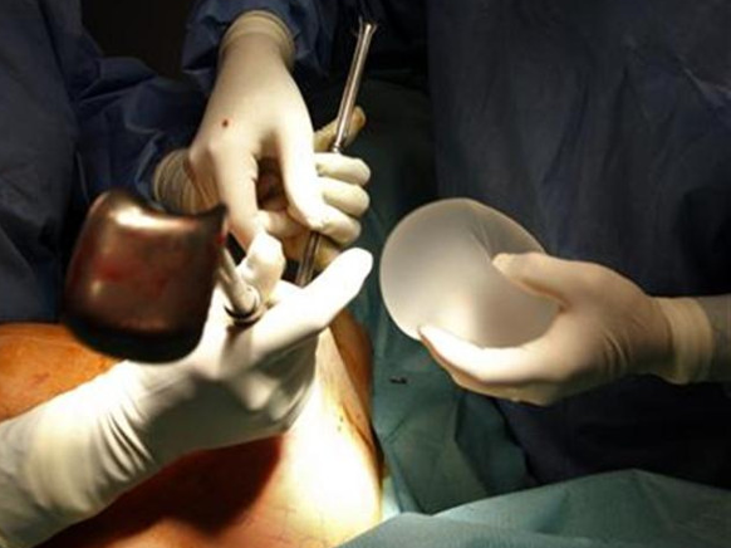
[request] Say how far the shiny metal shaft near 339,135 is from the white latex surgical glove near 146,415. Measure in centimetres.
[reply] 24.3 cm
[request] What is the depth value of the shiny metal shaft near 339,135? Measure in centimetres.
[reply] 88.8 cm
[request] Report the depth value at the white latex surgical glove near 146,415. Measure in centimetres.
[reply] 74.0 cm
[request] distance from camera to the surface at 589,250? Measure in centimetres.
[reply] 85.0 cm
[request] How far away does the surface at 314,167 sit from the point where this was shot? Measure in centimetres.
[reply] 87.8 cm
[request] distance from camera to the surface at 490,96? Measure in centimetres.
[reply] 90.8 cm
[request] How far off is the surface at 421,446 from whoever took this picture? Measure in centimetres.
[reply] 90.6 cm
